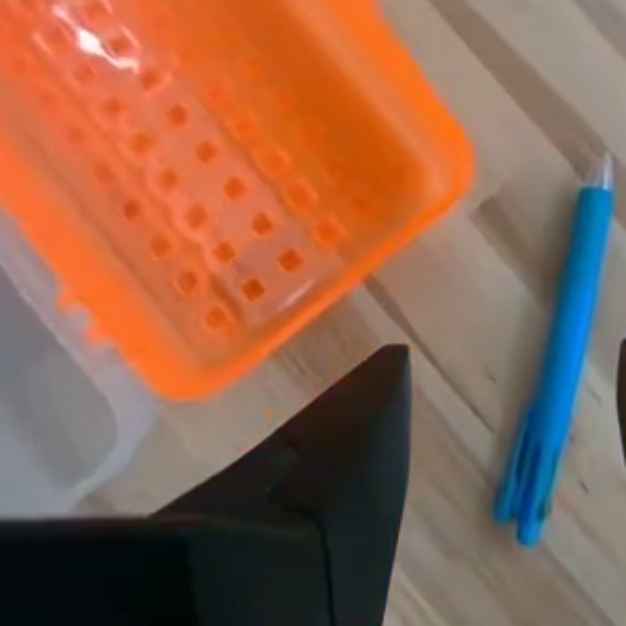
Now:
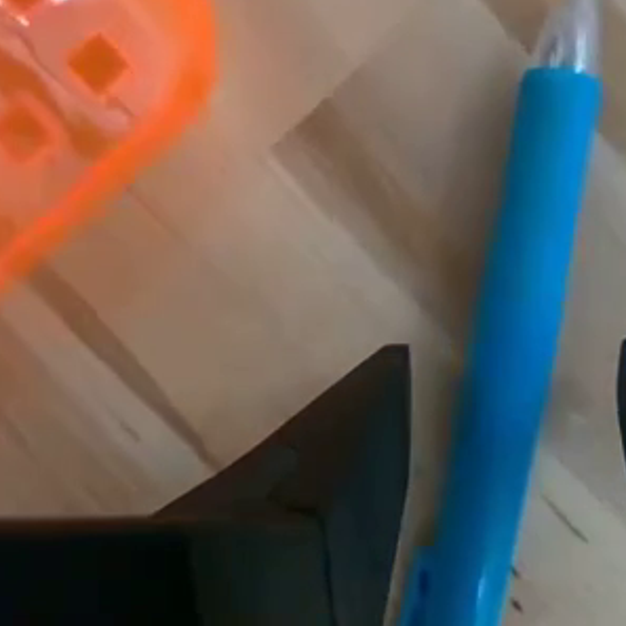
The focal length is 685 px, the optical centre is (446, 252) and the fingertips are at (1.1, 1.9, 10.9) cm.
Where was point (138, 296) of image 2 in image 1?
[414, 295]
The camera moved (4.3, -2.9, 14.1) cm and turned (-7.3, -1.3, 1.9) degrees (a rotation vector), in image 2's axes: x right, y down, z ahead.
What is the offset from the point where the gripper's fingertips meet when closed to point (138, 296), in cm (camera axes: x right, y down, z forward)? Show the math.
Match in image 1: (414, 295)
Lens distortion: small
With the camera's turn undone = (414, 295) rotated by (7.3, 1.3, -1.9) degrees = (430, 208)
Parallax in x = 430 - 138 = 292 px
Pixels from centre = 430 - 446 = -16 px
Depth = (focal length * move right - pixels from centre * move ahead) / parallax = (685 * 4.3 - (-16) * 14.1) / 292 = (2945.5 - (-225.6)) / 292 = 3171.1 / 292 = 10.9 cm
Right of the camera = (x - centre x) * depth / focal length = (138 - 446) * 10.9 / 685 = -4.9 cm
Down from the camera = (y - centre y) * depth / focal length = (296 - 252) * 10.9 / 685 = 0.7 cm
From the fingertips = (right, down, depth) - fingertips = (-4.9, 0.7, 10.9) - (1.1, 1.9, 10.9) = (-6.0, -1.2, 0.0) cm
If I closed now, would that point be between the fingertips? no
